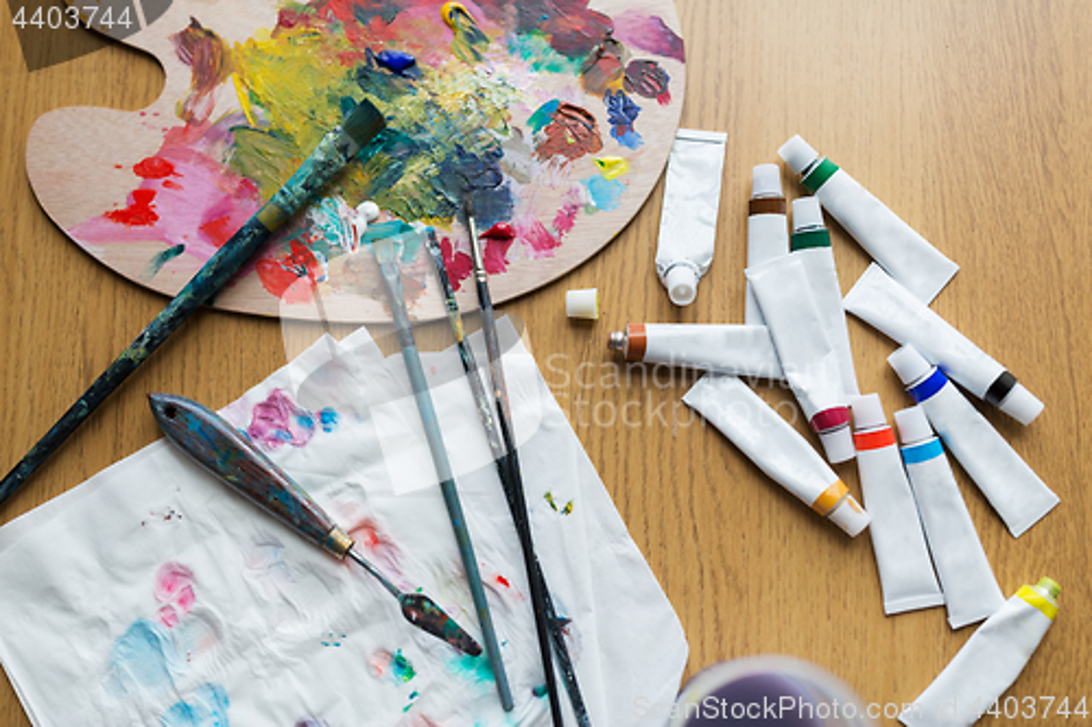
How big is the paint tube located at (946, 525) along its longest side? About 11.0 centimeters
Which would need a longer box to fit in, the white metal paint tube located at (892, 514) or the blue-handled paintbrush located at (442, 457)? The blue-handled paintbrush
how big is the paintbrush located at (514, 505) lengthwise About 24.3 centimeters
The paintbrush located at (514, 505) less wide than 2 centimeters? (yes/no) Yes
